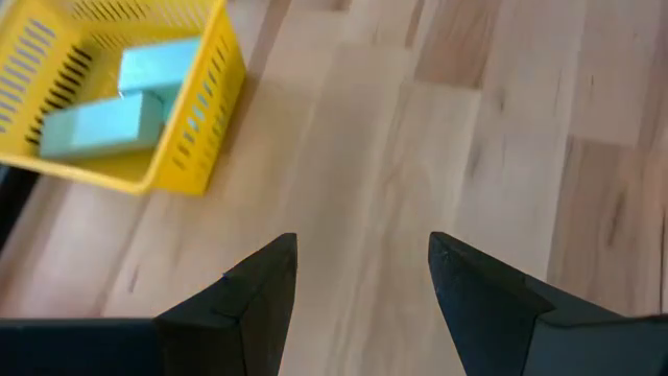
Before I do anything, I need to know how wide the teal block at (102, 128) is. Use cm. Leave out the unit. 3.2
